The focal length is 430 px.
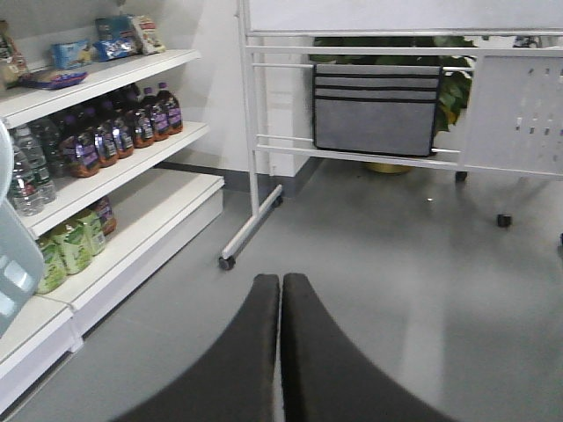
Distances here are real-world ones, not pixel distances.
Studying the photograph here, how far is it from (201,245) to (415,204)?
100.7cm

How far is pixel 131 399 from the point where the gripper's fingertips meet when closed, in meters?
1.217

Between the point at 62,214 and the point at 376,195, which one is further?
the point at 376,195

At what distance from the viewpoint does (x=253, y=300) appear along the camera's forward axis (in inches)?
3.91

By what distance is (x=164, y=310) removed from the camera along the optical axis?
1452 millimetres

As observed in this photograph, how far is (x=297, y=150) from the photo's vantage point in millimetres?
1605

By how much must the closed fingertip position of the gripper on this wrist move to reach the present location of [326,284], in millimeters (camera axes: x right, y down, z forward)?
(164, 280, 1419)

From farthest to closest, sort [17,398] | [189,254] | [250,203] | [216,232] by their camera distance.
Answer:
1. [250,203]
2. [216,232]
3. [189,254]
4. [17,398]

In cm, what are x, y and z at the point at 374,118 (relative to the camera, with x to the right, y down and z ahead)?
(31.2, -26.2, 144.7)

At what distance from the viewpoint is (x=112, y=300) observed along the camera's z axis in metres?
1.440

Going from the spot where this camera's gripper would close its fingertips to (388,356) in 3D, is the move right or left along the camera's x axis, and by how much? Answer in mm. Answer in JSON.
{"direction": "right", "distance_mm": 309}

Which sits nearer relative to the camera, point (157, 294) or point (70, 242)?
point (70, 242)

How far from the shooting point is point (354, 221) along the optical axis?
192.0 centimetres

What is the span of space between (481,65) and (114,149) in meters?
1.203

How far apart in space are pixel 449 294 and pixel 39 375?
1271 millimetres

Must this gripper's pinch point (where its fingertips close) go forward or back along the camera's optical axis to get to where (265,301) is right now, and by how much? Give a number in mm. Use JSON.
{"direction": "back", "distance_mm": 22}

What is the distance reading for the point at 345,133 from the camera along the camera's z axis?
4.957 ft

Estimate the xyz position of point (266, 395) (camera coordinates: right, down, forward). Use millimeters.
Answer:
(-2, 29, 64)

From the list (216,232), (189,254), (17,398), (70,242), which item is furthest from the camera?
(216,232)

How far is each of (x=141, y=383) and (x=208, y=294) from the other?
1.276ft

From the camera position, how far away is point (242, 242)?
1.737 m

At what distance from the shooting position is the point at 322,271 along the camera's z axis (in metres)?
1.612

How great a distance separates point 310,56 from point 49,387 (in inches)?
58.67

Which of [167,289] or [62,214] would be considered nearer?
[62,214]

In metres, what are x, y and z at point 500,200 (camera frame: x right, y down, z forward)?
(1.024, 0.019, 2.040)

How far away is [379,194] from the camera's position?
215.3 centimetres

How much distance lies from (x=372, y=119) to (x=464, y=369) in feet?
2.622
